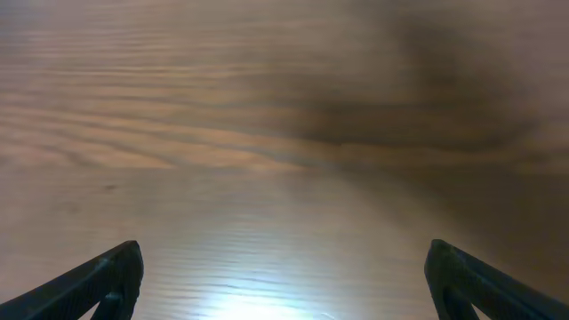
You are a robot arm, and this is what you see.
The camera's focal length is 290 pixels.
Operator: distance camera pixel (191, 40)
Robot: 10.0 inches
Operator: Can you tell how far pixel (493, 122) is from the camera?
Robot: 8.2 inches
Operator: Between pixel (468, 236) and pixel (493, 122), what's the distance?
Robot: 3.3 inches
